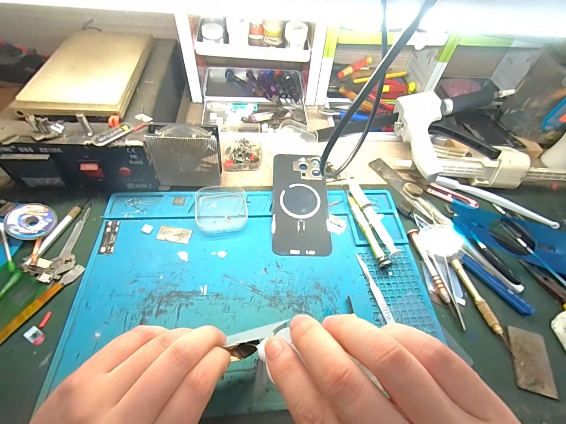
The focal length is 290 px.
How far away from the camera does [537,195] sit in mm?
440

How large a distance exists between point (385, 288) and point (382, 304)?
0.075 feet

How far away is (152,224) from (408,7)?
47.3cm

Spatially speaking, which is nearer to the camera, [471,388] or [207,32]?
[471,388]

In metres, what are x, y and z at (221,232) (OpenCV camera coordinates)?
(-0.076, 0.025, 0.355)

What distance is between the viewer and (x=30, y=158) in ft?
1.044

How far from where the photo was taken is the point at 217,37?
44.5 cm

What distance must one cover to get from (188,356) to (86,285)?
20.9 cm

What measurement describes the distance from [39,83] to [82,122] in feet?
0.295

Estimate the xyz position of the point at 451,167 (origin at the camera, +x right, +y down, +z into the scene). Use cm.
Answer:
(25.1, -6.6, 42.3)

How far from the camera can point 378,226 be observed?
364 mm

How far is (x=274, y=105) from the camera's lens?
0.516 metres

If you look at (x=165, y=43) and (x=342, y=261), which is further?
(x=165, y=43)

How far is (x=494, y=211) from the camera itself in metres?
0.403

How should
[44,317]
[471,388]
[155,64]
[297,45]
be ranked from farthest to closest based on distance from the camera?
[297,45]
[155,64]
[44,317]
[471,388]

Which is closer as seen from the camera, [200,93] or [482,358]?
[482,358]

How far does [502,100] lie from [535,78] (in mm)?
72

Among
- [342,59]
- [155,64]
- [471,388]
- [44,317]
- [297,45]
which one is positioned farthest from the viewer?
[342,59]

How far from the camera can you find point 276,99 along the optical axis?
0.503m

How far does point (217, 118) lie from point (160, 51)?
12.2 centimetres

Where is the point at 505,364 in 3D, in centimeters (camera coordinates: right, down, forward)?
(22.5, 15.5, 29.0)

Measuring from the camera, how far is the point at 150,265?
32.5cm

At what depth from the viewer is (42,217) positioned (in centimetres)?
34.0
